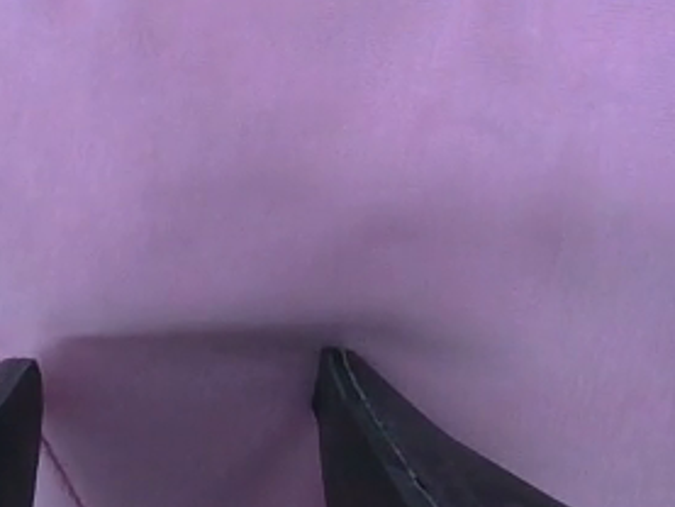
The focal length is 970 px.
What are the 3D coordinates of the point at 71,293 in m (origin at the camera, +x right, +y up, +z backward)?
(-0.043, -0.006, -0.151)

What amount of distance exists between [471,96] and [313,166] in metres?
0.025

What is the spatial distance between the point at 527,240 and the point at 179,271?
2.08 inches

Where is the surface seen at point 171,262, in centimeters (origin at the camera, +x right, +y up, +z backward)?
(-2.6, -0.1, -14.9)

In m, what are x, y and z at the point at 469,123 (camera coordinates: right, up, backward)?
(0.019, 0.019, -0.146)

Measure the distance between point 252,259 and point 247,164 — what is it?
15 mm

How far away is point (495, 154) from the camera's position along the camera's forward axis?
0.479ft

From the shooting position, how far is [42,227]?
149 mm

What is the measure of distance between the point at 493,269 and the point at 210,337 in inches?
1.76

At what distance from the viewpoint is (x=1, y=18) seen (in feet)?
0.478

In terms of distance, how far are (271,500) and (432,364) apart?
3.4 cm

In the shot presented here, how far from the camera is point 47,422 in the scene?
0.155 metres

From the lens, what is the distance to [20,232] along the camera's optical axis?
15.0cm

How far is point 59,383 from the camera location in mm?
154

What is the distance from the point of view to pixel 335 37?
145 millimetres

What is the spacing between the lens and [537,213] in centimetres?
14.7

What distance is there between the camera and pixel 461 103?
0.146 meters
